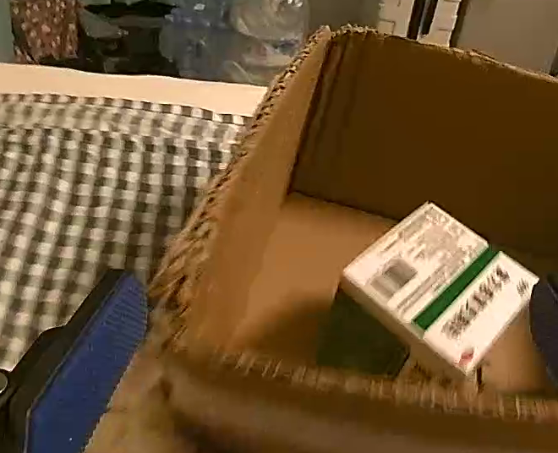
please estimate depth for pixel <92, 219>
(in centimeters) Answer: Maybe 37.7 cm.
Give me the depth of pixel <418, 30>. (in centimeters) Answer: 157.6 cm, roughly.
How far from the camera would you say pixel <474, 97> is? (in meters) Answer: 0.309 m, roughly.
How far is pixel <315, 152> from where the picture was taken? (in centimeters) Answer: 36.8 cm from the camera.
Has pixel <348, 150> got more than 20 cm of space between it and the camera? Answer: yes
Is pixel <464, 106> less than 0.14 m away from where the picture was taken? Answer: no
